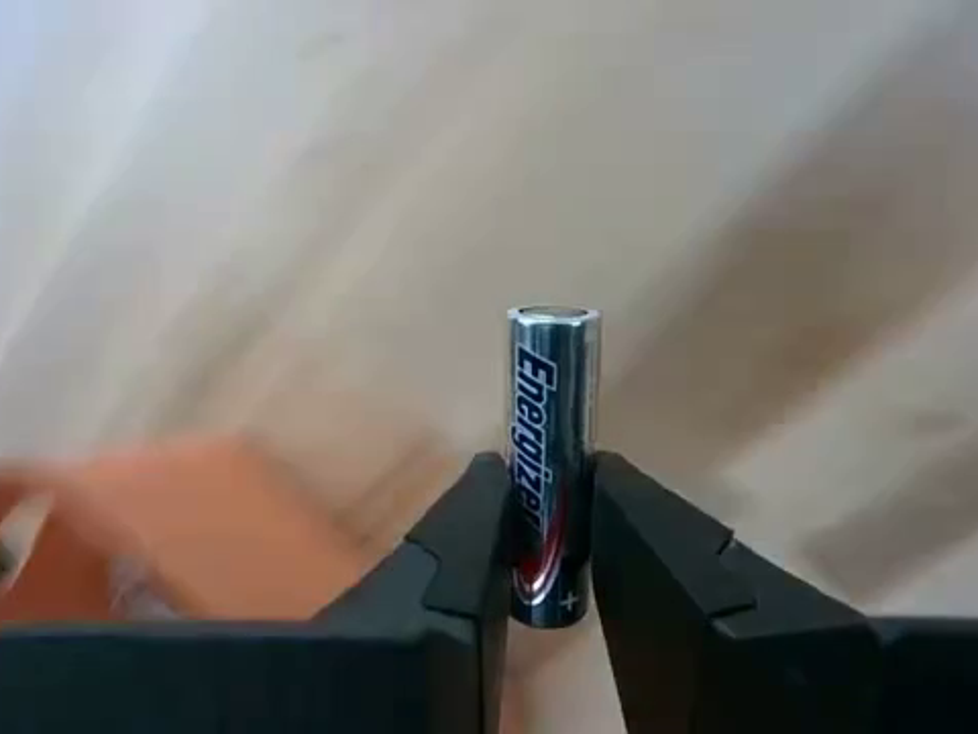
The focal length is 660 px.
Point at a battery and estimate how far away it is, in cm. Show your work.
Pixel: (553, 437)
Endpoints: (554, 308), (554, 626)
Size in pixels = 626 − 308 = 318 px
Real size ≈ 4.6 cm
Distance from the camera = focal length × real size / size in pixels = 660 × 4.6 / 318 = 9.5 cm
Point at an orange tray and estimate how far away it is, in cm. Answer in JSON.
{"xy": [143, 529], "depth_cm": 14.8}
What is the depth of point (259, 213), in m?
0.184
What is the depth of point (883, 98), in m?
0.131
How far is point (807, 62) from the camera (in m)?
0.134
